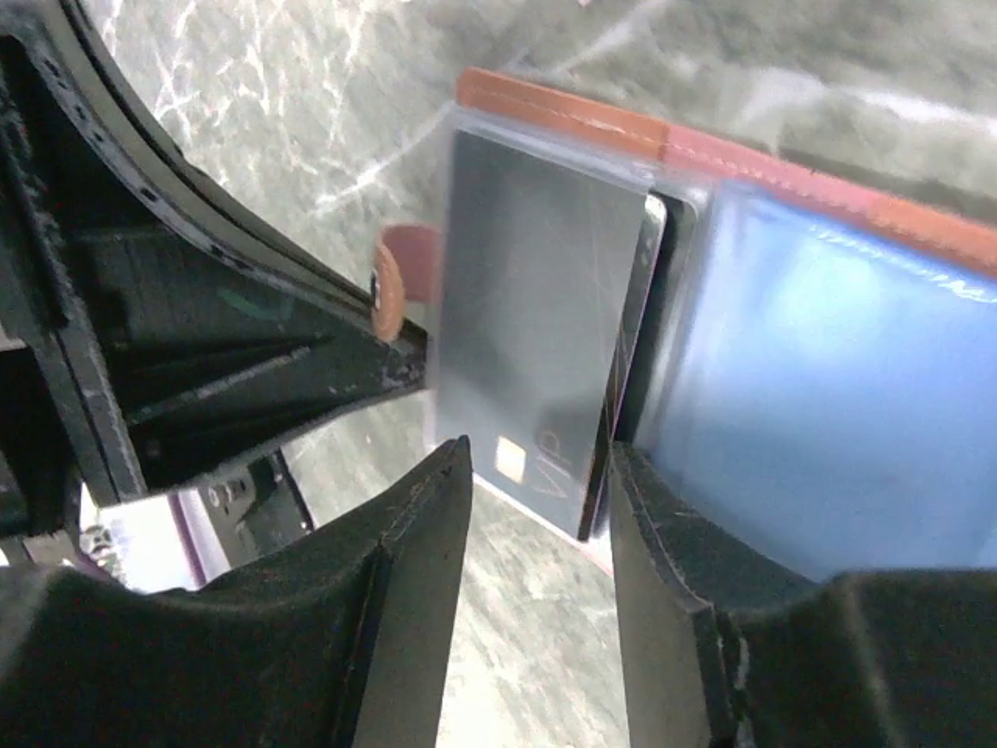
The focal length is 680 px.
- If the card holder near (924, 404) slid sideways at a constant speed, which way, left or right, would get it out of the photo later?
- Left.
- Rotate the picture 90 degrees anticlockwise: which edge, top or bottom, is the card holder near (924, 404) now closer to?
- Top.
